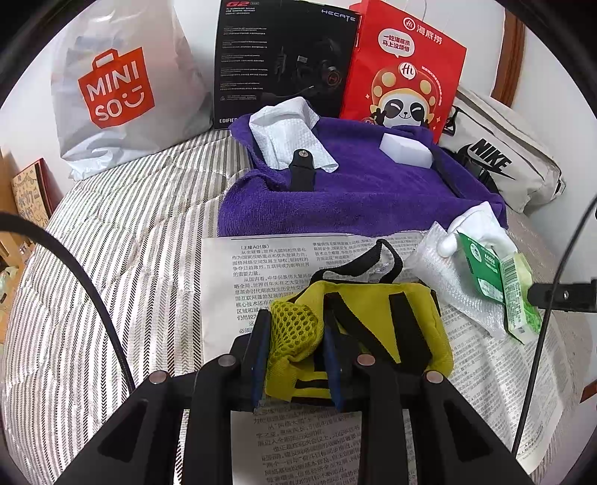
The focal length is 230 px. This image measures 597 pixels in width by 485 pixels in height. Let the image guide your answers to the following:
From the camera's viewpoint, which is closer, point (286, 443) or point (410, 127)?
point (286, 443)

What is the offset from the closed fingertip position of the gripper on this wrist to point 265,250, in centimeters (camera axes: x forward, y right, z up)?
(2.3, -2.0, 4.0)

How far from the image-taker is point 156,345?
0.107 meters

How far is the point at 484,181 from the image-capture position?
31.6 cm

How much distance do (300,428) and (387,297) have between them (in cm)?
8.6

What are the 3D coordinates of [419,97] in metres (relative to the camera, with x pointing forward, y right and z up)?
(0.293, 0.227, 0.293)

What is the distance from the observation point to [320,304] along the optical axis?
0.374ft

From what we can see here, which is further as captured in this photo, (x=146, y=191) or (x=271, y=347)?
(x=146, y=191)

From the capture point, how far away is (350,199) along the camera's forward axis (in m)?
0.155

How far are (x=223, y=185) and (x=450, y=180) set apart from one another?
326 millimetres

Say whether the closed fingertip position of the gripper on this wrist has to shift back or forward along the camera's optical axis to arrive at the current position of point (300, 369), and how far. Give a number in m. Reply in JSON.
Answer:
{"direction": "back", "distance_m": 0.031}

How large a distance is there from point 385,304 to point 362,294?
1.5 cm

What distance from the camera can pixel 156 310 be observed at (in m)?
0.121

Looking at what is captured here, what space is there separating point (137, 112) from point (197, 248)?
0.205m

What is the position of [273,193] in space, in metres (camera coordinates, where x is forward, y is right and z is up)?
(0.144, -0.014, 0.042)

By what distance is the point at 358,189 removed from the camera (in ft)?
0.719

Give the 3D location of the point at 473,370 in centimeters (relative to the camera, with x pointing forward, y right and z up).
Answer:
(10.8, 12.4, -7.8)

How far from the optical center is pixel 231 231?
0.153 m

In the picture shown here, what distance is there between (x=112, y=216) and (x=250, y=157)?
14.9 centimetres

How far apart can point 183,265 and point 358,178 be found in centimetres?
19.4

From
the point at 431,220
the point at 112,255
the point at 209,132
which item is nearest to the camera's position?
the point at 112,255

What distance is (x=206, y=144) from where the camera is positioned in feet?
0.908

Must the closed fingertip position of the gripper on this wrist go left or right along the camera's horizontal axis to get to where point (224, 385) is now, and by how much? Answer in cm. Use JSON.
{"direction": "left", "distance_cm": 2.3}

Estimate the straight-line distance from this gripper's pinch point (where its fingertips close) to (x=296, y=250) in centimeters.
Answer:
4.9

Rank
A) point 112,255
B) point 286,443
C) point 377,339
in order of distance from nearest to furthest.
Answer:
point 286,443, point 377,339, point 112,255

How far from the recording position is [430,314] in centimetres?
10.6

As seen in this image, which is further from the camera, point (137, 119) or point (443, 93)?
point (443, 93)
